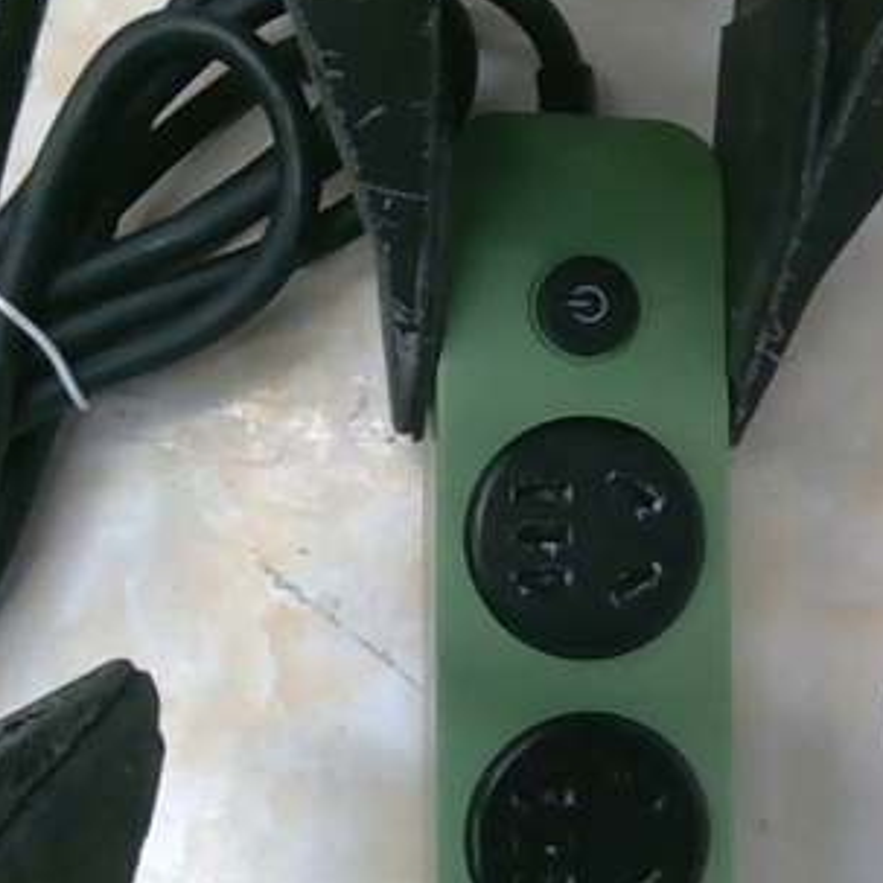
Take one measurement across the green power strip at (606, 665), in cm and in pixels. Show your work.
True size ≈ 4.5 cm
Edges: (433, 668), (731, 664)
Apparent size = √((731 - 433)² + (668 - 664)²) = 298 px
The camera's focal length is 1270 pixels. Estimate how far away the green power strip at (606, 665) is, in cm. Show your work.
Depth = focal length × true size / apparent size = 1270 × 4.5 / 298 = 19.2 cm
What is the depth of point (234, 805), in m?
0.22
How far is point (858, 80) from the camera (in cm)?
15.2
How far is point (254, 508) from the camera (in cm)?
22.2
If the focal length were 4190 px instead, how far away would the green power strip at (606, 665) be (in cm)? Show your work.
Depth = focal length × true size / apparent size = 4190 × 4.5 / 298 = 63.3 cm
